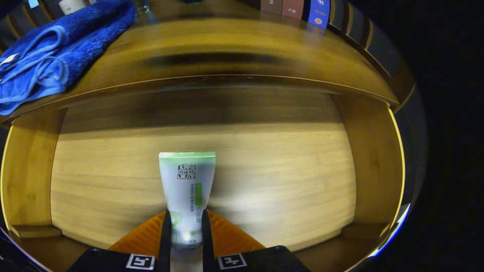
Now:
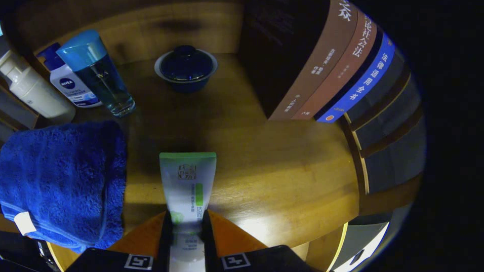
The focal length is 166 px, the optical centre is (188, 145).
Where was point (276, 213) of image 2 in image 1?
[291, 49]
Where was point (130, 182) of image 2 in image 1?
[131, 34]
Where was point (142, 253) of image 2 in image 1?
on the gripper
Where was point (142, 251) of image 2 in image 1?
on the gripper
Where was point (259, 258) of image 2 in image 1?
on the gripper
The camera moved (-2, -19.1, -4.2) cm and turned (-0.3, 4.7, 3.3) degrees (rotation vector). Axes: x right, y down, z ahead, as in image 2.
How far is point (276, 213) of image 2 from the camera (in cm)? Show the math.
Same point in image 1: (291, 49)
Lens distortion: too large to triangulate
Depth ≈ 15.1 cm
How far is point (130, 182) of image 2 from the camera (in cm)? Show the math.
Same point in image 1: (131, 34)
Lens distortion: too large to triangulate
Depth ≈ 17.7 cm
